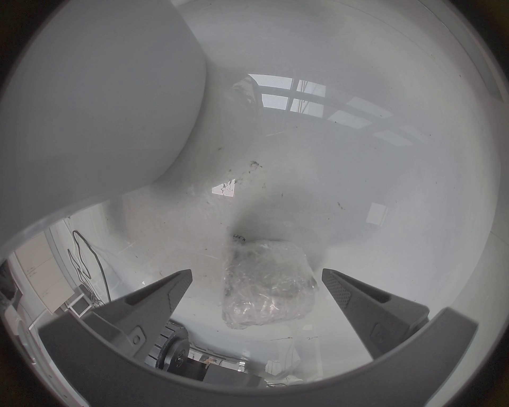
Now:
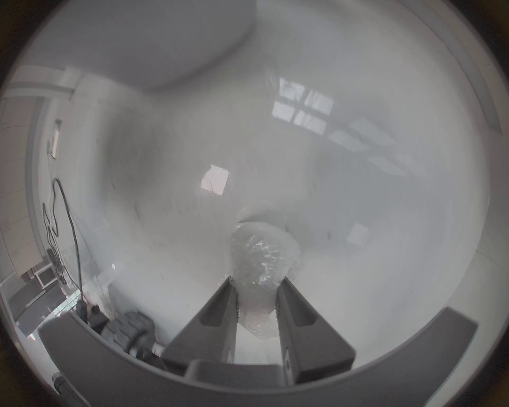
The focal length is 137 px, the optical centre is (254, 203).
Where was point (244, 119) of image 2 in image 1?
[222, 213]
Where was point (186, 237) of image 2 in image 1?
[204, 293]
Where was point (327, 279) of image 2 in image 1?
[319, 310]
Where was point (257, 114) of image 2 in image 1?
[232, 208]
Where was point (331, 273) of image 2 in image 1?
[322, 306]
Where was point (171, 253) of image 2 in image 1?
[197, 301]
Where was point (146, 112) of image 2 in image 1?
[139, 204]
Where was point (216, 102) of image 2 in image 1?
[194, 198]
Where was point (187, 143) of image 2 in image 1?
[183, 235]
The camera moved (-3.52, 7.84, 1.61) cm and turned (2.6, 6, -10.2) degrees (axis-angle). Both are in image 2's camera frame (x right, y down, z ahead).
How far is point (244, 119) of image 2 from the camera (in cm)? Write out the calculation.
Same point in image 1: (222, 213)
Lens distortion: too large to triangulate
Depth ≈ 10.3 cm
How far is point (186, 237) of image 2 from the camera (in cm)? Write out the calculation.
Same point in image 1: (204, 293)
Lens distortion: too large to triangulate
Depth ≈ 12.8 cm
